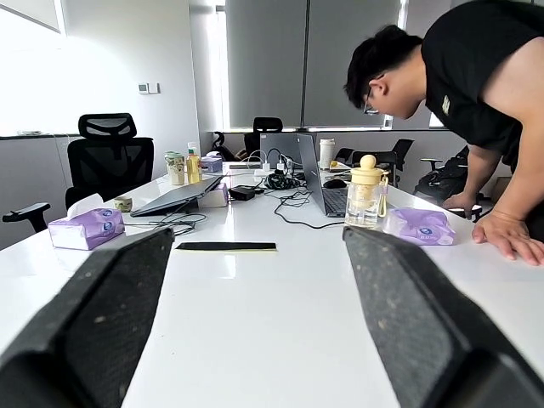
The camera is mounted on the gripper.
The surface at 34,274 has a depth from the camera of 47 cm.
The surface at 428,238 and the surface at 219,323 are 49 cm apart.
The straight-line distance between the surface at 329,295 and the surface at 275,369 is 16 cm.
